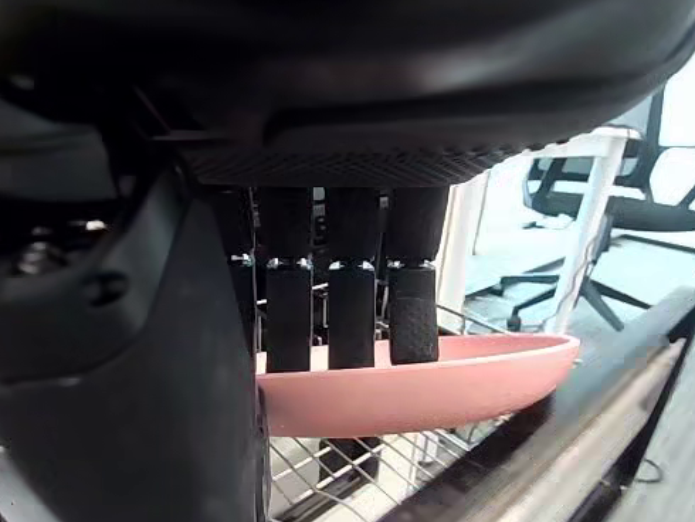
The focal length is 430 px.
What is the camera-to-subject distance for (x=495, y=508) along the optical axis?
0.512ft

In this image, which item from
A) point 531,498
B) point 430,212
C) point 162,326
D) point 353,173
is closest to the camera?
point 162,326

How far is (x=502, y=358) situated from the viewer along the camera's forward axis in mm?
110

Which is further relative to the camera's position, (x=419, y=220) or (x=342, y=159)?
(x=419, y=220)

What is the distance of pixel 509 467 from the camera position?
0.557 feet

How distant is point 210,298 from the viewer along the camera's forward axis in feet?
0.195

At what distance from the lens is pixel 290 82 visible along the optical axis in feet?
0.160

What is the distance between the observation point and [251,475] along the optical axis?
77 mm

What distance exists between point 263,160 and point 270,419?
6.0 centimetres

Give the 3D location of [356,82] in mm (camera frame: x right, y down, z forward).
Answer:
(1, -20, 50)

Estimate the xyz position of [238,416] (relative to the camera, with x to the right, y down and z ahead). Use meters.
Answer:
(-0.018, 0.026, 0.069)

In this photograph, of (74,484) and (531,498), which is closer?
(74,484)

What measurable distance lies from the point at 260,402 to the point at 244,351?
2.7cm

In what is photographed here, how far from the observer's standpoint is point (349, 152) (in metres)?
0.064

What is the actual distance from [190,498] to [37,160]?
5.2 centimetres

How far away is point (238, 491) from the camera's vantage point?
7.2cm

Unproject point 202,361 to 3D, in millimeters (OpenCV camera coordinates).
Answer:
(-20, 14, 59)

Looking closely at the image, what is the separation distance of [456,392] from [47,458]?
0.082 metres

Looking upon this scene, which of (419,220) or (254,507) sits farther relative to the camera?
(419,220)

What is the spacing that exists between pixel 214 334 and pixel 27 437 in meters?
0.025

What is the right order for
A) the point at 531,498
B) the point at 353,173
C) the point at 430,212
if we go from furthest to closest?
the point at 531,498 → the point at 430,212 → the point at 353,173

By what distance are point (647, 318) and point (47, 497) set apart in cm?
36.1

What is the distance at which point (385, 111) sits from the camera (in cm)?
5.4
